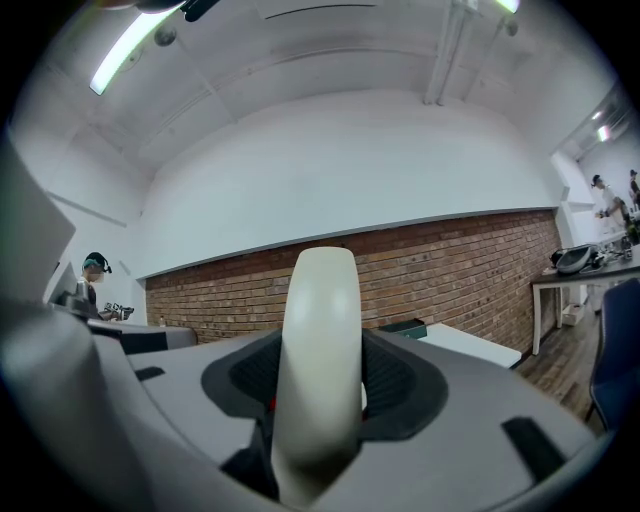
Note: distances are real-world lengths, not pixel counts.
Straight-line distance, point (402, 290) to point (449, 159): one thousand one hundred fourteen millimetres.
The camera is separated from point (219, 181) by one thousand one hundred twenty-eight millimetres.
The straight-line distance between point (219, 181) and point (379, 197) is one thousand three hundred forty-four millimetres.
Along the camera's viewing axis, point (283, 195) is nine hundred eighty-four millimetres out.
